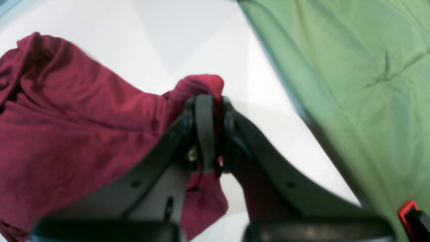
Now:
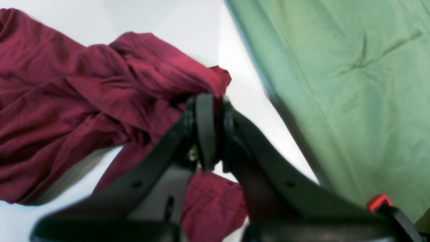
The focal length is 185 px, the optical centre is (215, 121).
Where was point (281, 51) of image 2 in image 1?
[307, 69]
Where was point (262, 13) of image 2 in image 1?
[288, 36]
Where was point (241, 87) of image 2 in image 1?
[272, 103]
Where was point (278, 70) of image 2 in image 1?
[306, 87]
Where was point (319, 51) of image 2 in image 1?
[343, 68]
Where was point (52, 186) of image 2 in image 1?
hidden
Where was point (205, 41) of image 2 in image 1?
[237, 63]
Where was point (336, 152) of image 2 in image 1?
[366, 161]
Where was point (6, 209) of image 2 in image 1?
hidden
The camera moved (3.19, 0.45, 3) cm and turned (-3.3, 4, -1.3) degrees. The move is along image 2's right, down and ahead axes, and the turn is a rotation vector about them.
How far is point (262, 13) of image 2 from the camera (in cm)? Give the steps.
In image 1: (288, 36)
Lens distortion: small
Without the rotation = (288, 36) rotated by (3.3, -4, 1.3) degrees = (277, 27)
Parallax in x = 277 − 262 = 15 px
Pixels from centre = 277 − 215 = 62 px
Depth = (focal length × move right − pixels from centre × move ahead) ÷ parallax = (185 × 3.19 − 62 × 3) ÷ 15 = (590.15 − 186) ÷ 15 = 404.15 ÷ 15 = 26.9 cm
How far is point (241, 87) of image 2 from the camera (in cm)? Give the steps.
In image 1: (272, 103)
Lens distortion: small
Without the rotation = (272, 103) rotated by (3.3, -4, 1.3) degrees = (259, 94)
Parallax in x = 259 − 241 = 18 px
Pixels from centre = 259 − 215 = 44 px
Depth = (focal length × move right − pixels from centre × move ahead) ÷ parallax = (185 × 3.19 − 44 × 3) ÷ 18 = (590.15 − 132) ÷ 18 = 458.15 ÷ 18 = 25.5 cm
